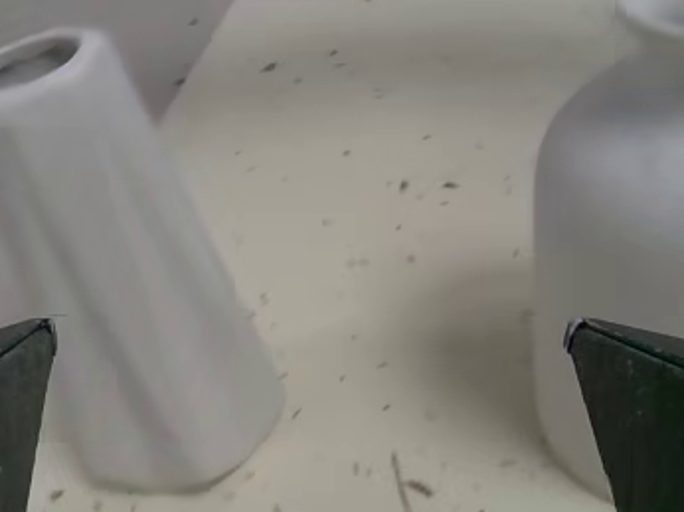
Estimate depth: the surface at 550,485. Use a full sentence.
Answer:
The estimated depth of the surface at 550,485 from the camera is 8.1 inches.
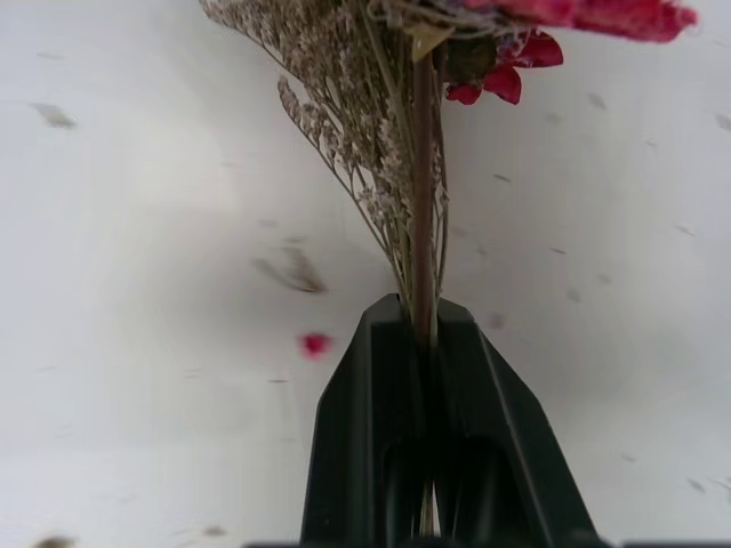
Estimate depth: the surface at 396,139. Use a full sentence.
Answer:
The estimated depth of the surface at 396,139 from the camera is 3.1 inches.
